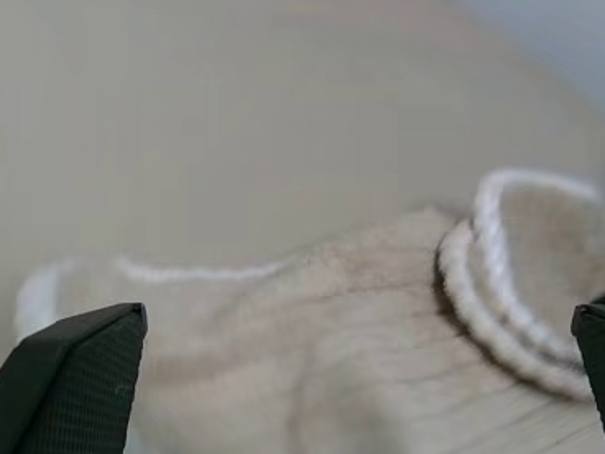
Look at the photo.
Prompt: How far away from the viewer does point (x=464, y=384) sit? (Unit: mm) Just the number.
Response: 211

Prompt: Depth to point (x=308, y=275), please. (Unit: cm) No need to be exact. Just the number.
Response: 21

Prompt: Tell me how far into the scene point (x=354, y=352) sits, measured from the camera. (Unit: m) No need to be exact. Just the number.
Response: 0.19

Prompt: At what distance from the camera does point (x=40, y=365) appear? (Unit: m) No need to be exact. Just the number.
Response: 0.07

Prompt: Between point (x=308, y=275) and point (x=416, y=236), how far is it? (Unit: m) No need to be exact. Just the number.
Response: 0.07

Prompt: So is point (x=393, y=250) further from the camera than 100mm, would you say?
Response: Yes

